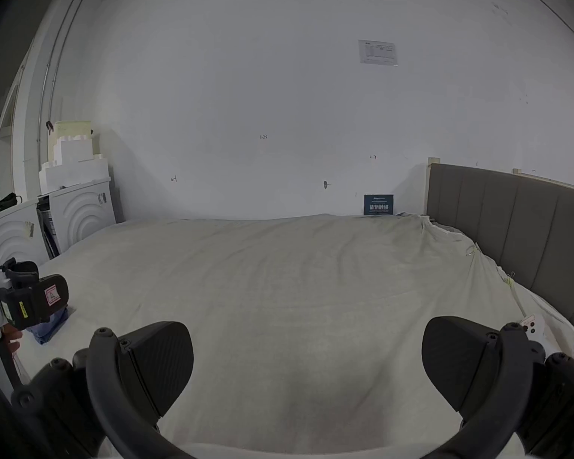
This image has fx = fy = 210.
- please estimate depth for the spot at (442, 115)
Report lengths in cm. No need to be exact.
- about 90 cm
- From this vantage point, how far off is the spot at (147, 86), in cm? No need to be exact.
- about 109 cm
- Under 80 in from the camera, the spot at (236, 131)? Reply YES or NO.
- YES
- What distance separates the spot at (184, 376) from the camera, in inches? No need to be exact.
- about 3 in
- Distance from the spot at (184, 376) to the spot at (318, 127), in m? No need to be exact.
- about 1.18 m
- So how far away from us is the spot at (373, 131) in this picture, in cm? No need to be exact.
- about 101 cm
